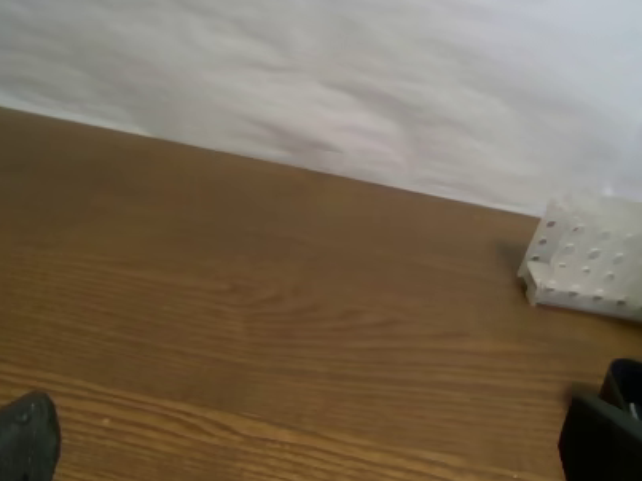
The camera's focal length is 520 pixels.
Operator: Is the white perforated test-tube rack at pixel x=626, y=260 inside 210mm of the manipulator's finger tips?
Robot: No.
